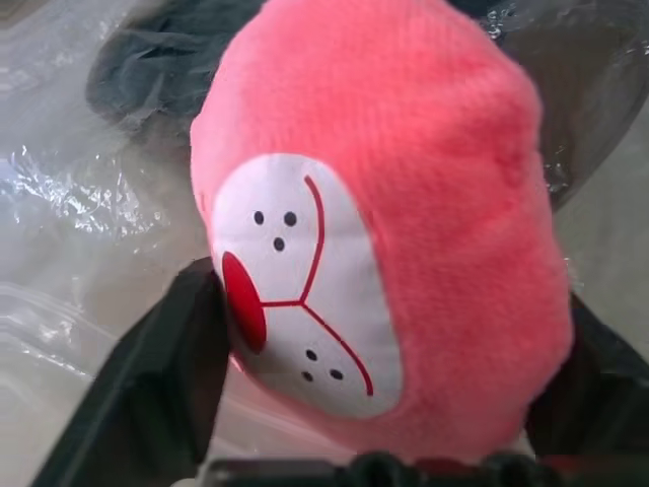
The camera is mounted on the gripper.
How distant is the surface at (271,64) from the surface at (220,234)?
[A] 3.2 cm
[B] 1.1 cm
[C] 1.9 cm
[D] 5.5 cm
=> A
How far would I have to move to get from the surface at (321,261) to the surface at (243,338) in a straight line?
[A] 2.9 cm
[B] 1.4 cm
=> A
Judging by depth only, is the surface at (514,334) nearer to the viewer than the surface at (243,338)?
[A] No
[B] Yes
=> B
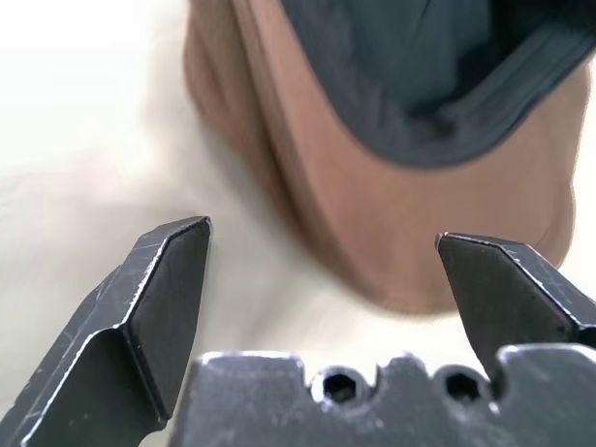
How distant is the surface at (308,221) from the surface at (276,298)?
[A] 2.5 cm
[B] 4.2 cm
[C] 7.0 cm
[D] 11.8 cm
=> A
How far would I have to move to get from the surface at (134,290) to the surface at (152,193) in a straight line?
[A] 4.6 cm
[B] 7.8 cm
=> A
